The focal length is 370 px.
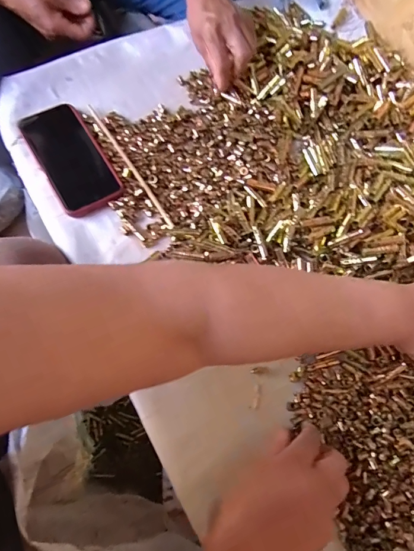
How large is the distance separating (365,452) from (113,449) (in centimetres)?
49.2

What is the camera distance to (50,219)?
45.4 centimetres

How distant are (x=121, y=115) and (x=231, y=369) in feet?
1.196

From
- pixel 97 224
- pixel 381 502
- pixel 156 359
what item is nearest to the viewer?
pixel 156 359

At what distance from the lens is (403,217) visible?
443 mm

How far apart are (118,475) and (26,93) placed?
65.0 centimetres

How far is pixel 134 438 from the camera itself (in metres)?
0.708

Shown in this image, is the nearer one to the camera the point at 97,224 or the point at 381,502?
the point at 381,502

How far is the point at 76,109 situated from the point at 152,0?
29.4 cm

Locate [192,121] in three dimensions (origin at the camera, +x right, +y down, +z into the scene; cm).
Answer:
(-2.0, -21.2, 50.8)

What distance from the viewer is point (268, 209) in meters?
0.456

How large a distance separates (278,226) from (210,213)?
3.23 inches

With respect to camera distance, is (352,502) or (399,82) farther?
(399,82)

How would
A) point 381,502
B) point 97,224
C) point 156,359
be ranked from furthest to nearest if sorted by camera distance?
point 97,224 > point 381,502 > point 156,359

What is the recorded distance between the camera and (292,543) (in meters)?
0.304

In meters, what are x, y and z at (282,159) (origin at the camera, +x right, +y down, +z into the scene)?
(0.102, -0.157, 0.501)

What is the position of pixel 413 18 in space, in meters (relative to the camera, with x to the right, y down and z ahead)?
(0.278, -0.348, 0.501)

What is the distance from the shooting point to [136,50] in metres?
0.539

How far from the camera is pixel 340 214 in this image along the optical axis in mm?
440

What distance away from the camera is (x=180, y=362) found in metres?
0.275

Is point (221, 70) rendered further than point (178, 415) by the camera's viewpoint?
Yes

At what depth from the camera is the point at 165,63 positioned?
53.5 cm

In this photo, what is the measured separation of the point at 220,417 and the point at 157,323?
0.190m
